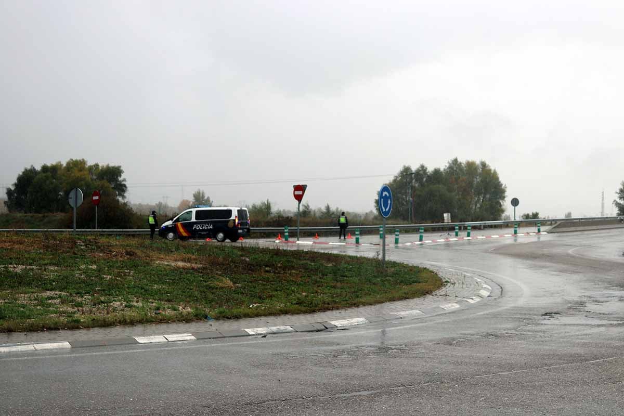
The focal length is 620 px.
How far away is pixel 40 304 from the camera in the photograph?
34.2 ft

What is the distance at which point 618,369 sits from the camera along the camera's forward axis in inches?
256

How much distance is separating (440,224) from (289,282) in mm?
33698

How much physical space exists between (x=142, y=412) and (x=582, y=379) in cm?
414

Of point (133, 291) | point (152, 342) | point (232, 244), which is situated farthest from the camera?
point (232, 244)

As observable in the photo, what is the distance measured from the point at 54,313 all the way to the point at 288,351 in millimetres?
4270

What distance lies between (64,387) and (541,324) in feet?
24.5

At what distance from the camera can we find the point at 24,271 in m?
13.2

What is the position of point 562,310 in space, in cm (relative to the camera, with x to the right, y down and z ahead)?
(483, 197, 1202)

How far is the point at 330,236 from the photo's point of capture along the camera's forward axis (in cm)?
4550

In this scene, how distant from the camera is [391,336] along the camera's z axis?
912 cm

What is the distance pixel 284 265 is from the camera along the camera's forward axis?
18.2 metres

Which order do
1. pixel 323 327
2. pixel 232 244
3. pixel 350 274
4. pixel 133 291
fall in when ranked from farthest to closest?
pixel 232 244 → pixel 350 274 → pixel 133 291 → pixel 323 327

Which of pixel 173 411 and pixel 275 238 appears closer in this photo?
pixel 173 411

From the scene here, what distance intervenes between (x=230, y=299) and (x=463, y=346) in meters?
5.43

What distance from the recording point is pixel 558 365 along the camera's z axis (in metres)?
6.74

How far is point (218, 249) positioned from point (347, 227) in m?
21.9

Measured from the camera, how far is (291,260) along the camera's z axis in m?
19.7

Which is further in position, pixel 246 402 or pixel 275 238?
pixel 275 238

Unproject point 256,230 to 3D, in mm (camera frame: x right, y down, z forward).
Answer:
(-3804, 1554, 42812)

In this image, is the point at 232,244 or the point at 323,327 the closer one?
the point at 323,327

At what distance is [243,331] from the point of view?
942 cm

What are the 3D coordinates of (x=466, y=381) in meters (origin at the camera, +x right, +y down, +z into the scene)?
(1.50, 1.69, 6.05)
